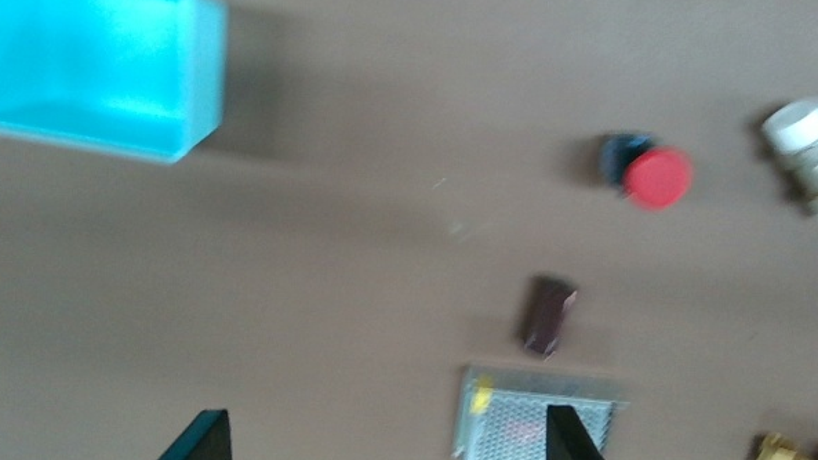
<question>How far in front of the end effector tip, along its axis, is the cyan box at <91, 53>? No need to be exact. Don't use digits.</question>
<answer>Twenty-four centimetres</answer>
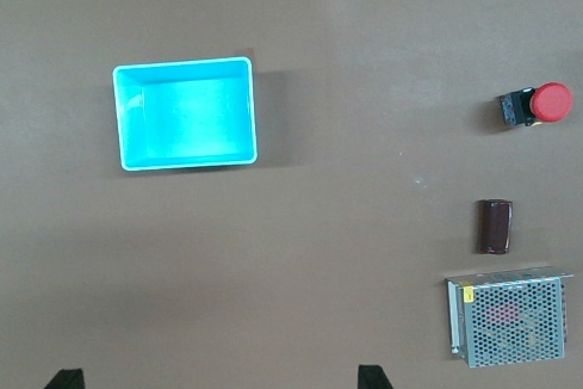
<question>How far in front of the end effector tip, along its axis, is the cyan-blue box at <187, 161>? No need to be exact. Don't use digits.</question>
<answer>Thirty-seven centimetres</answer>
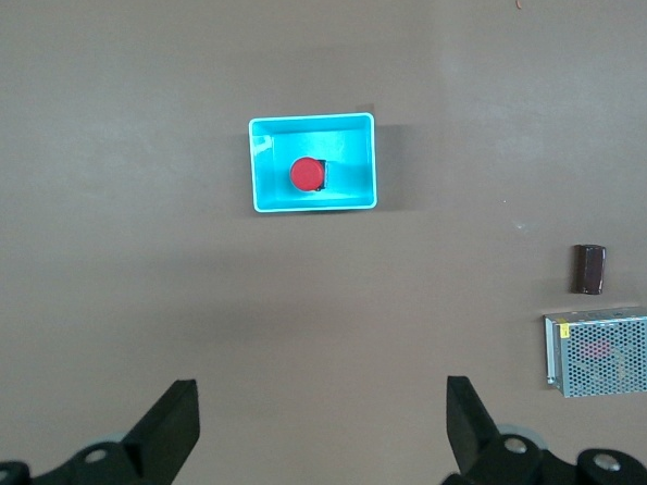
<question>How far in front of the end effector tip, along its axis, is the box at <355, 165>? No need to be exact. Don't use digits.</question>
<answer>Forty centimetres</answer>
